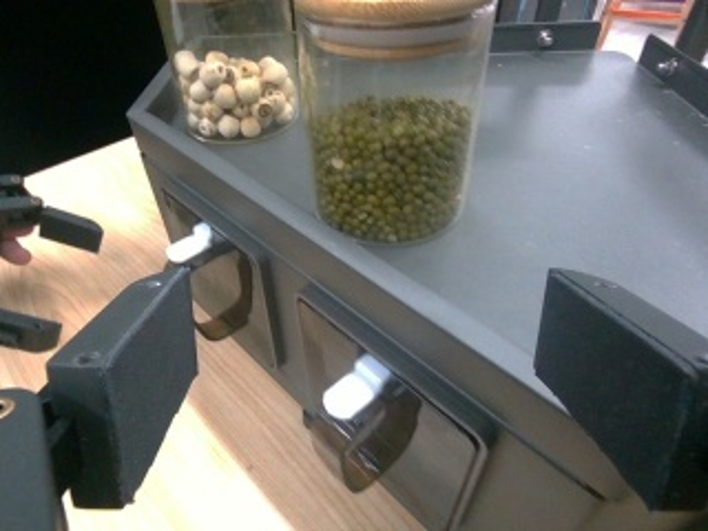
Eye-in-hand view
What's the length of the vector from pixel (330, 279) to pixel (175, 439)?
1: 3.3 inches
2: 11.0 inches
3: 6.0 inches
3
Does pixel (428, 109) fall at a range of less than 10 inches from the camera?
1: No
2: Yes
2
Of pixel (1, 29) and pixel (330, 279), which has the smaller depth?
1: pixel (330, 279)
2: pixel (1, 29)
1
What distance is there between pixel (29, 60) and pixel (669, 65)?
1: 24.2 inches
2: 11.5 inches
1
